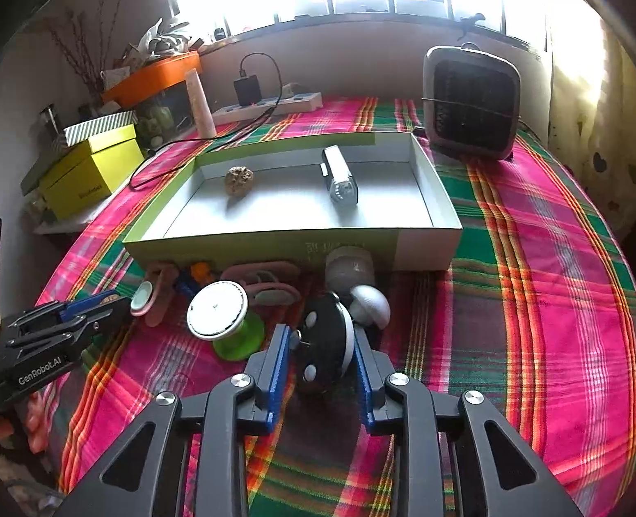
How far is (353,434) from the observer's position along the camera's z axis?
9.4cm

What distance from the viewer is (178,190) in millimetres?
230

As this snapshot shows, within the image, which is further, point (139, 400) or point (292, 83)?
point (292, 83)

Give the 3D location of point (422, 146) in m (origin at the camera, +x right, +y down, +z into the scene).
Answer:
(0.127, -0.138, 0.269)

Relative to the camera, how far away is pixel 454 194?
20.0 centimetres

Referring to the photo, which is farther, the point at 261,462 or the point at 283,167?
the point at 283,167

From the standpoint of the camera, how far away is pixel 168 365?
12.7 centimetres

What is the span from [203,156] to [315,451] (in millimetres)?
294

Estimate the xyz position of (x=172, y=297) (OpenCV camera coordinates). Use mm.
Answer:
(-106, 28, 160)

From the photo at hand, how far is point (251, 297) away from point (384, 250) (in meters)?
0.079

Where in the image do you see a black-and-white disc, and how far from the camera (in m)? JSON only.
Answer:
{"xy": [328, 342], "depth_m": 0.100}

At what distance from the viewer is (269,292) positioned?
138 mm

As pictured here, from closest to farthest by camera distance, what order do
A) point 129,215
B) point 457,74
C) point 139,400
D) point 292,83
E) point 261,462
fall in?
point 261,462 < point 139,400 < point 457,74 < point 129,215 < point 292,83

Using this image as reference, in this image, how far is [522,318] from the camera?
0.375 ft

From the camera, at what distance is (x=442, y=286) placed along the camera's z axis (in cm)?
14.0

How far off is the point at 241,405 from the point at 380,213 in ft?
0.536

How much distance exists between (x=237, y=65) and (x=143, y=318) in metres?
0.656

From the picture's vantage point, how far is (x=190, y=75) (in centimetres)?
31.7
